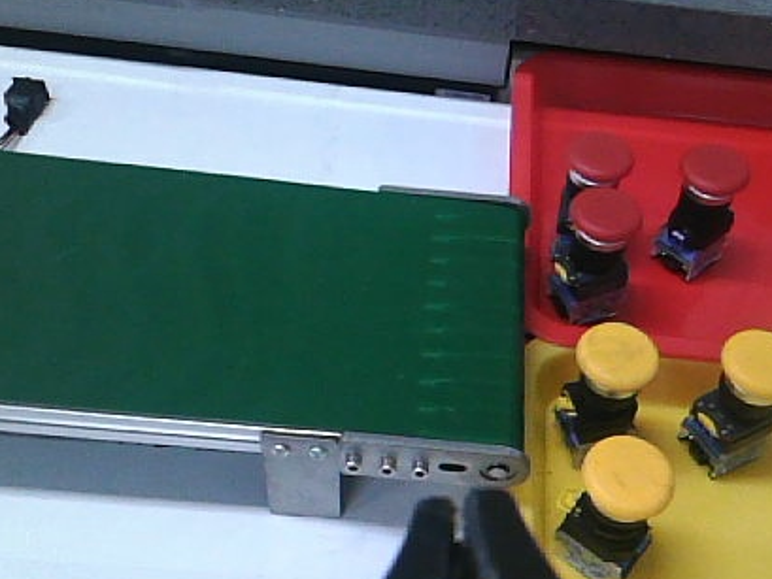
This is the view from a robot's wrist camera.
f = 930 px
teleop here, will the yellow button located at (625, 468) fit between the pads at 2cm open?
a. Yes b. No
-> b. No
